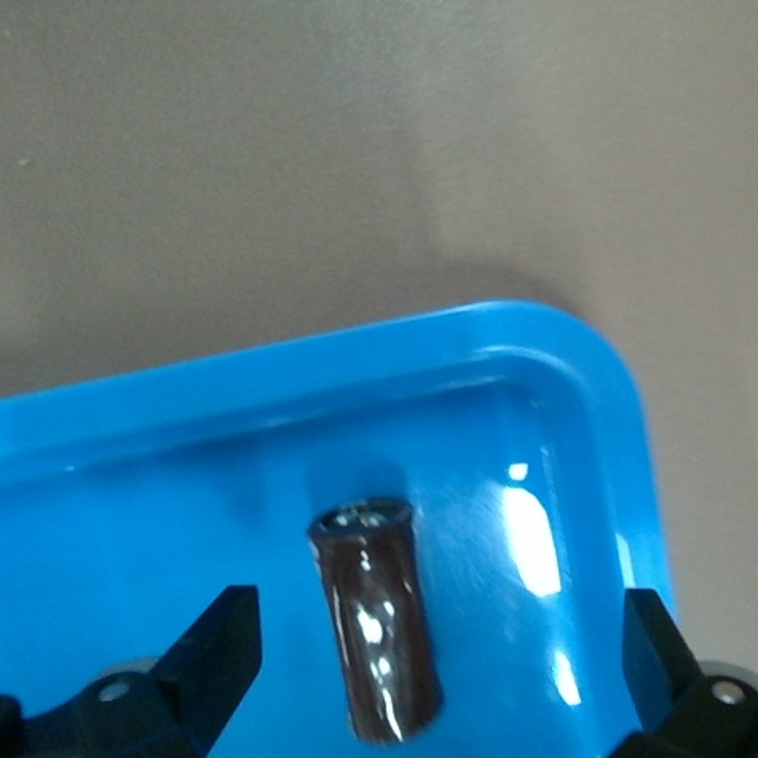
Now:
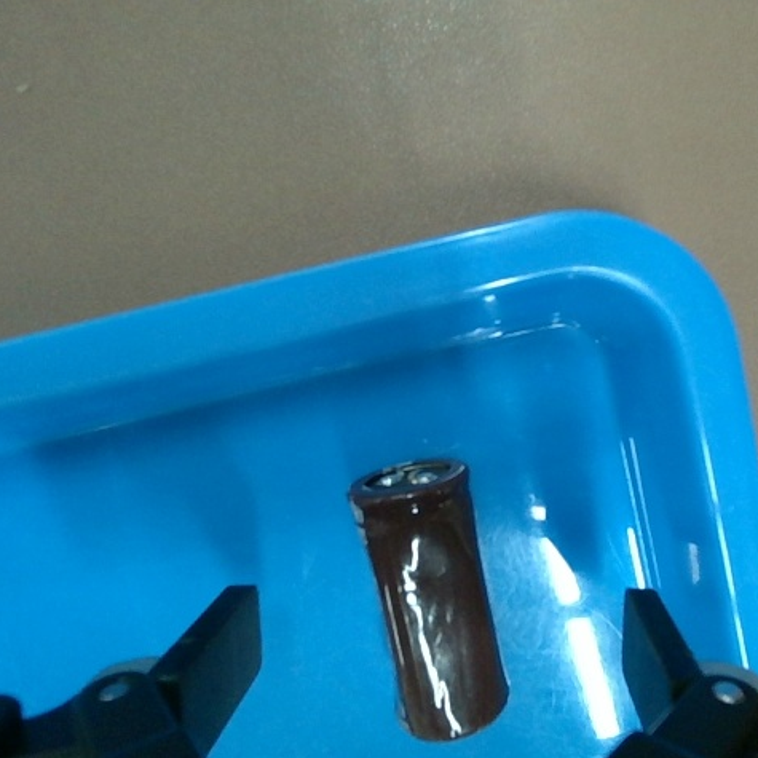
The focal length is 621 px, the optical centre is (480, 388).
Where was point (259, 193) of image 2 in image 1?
[235, 260]
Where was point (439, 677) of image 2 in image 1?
[382, 692]
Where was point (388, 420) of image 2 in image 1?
[347, 463]
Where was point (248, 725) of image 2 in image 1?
hidden
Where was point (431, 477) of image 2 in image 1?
[380, 519]
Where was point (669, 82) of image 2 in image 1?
[604, 172]
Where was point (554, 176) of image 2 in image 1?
[499, 252]
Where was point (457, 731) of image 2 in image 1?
[397, 737]
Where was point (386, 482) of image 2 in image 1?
[341, 521]
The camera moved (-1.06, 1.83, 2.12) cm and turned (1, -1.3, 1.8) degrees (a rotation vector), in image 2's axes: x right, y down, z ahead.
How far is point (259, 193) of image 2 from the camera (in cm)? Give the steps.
Same point in image 1: (235, 260)
Lens distortion: small
Corrected for the turn = (235, 260) rotated by (-1, 1.3, -1.8) degrees = (248, 280)
Parallax in y = 280 - 193 = 87 px
Pixels from centre = 280 - 388 = -108 px
Depth = (focal length * move down - pixels from centre * move ahead) / parallax = (621 * 1.83 - (-108) * 2.12) / 87 = (1136.43 - (-228.96)) / 87 = 1365.39 / 87 = 15.7 cm
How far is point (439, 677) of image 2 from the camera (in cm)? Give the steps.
Same point in image 1: (382, 692)
Lens distortion: small
Corrected for the turn = (382, 692) rotated by (-1, 1.3, -1.8) degrees = (405, 707)
Parallax in x = 405 - 439 = -34 px
Pixels from centre = 405 - 480 = -75 px
Depth = (focal length * move right - pixels from centre * move ahead) / parallax = (621 * (-1.06) - (-75) * 2.12) / (-34) = (-658.26 - (-159)) / (-34) = -499.26 / (-34) = 14.7 cm
